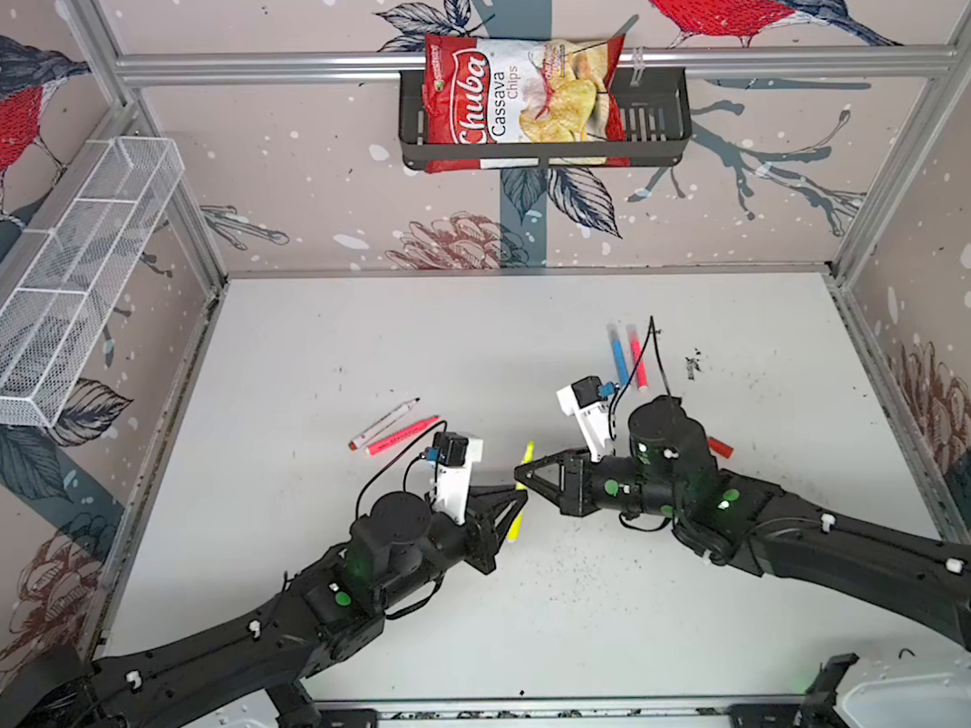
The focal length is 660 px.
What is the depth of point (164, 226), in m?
1.127
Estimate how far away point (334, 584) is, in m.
0.625
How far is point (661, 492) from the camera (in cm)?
64.5
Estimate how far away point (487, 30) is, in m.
0.944
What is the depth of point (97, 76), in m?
0.930
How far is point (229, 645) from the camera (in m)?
0.526
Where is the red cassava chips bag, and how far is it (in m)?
(481, 88), 0.891 m
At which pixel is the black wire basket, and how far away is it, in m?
(656, 105), 0.961 m
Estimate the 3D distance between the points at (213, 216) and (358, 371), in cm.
39.8
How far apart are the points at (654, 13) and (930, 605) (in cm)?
79.3
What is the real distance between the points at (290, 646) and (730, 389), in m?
0.777
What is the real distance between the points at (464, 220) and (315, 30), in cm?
40.6
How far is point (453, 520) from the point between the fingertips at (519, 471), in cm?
11.3
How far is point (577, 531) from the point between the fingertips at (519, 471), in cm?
19.3
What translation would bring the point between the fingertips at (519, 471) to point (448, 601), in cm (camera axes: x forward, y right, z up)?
8.1, -8.9, -18.7
